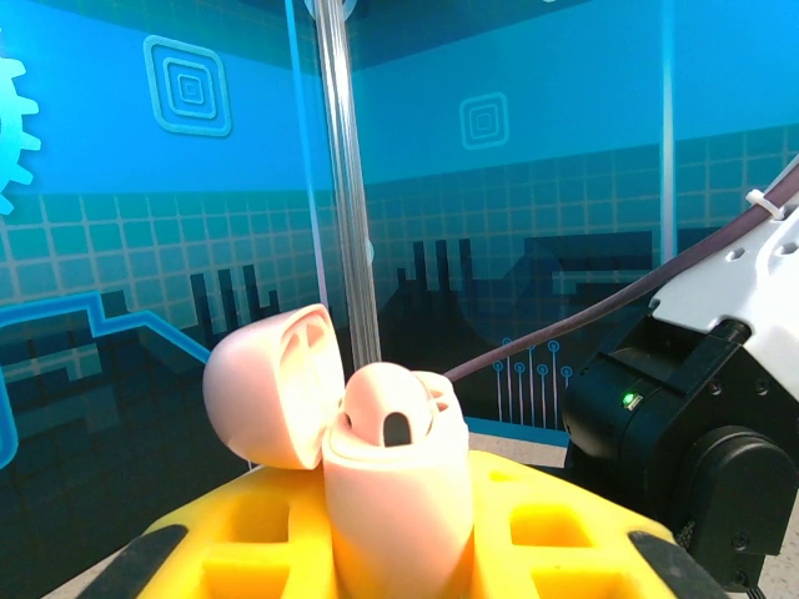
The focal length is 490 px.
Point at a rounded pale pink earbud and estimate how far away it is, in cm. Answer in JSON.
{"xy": [387, 399], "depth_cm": 6.3}
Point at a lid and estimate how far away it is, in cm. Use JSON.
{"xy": [272, 379], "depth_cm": 6.4}
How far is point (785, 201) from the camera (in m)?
0.19
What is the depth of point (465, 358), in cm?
82.5
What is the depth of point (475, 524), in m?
0.06
